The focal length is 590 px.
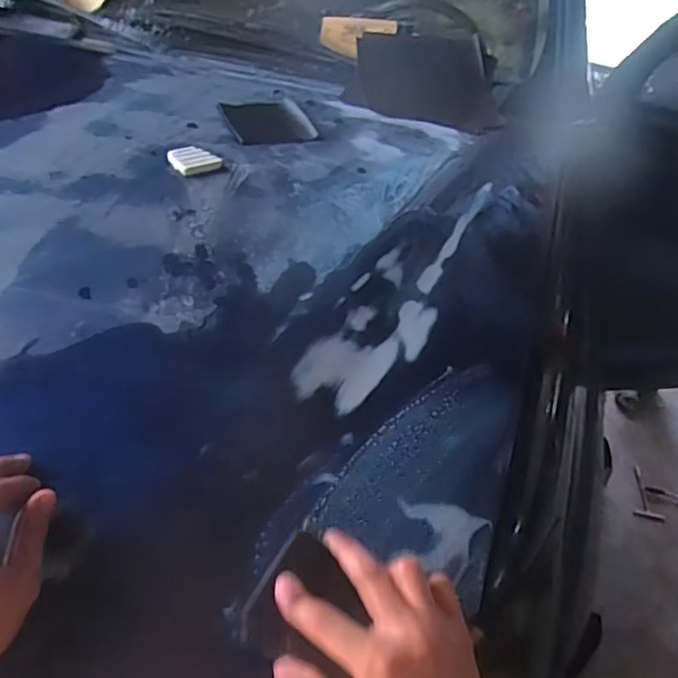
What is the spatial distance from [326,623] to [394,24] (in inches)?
43.88

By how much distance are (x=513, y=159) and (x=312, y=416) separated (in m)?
0.586

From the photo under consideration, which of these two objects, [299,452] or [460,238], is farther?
[460,238]

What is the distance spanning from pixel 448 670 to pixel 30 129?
79.0cm

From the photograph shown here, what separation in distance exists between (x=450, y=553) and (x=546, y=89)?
0.965 m

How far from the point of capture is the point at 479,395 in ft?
1.800

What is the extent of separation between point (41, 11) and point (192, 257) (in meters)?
1.008

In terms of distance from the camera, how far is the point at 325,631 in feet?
1.184

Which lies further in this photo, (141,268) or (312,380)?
(141,268)

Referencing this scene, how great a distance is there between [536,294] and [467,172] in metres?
0.238

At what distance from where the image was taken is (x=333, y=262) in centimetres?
62.9

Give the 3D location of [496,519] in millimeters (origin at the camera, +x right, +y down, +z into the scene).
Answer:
(128, 147, 480)

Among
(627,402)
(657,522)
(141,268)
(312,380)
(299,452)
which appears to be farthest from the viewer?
(627,402)

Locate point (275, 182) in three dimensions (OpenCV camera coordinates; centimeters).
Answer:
(-7.8, -19.3, 73.0)

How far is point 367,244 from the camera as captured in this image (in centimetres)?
65.8

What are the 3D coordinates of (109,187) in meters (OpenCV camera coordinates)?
(-0.263, -0.174, 0.681)

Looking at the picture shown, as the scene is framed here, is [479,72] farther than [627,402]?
No

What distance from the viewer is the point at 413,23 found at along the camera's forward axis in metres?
1.202

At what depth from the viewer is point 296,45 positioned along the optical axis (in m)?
1.120

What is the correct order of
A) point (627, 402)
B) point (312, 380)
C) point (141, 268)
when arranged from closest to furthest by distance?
point (312, 380) < point (141, 268) < point (627, 402)

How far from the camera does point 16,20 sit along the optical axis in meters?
1.282

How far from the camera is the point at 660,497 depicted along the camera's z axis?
1.920 meters

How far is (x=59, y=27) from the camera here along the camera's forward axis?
3.966ft
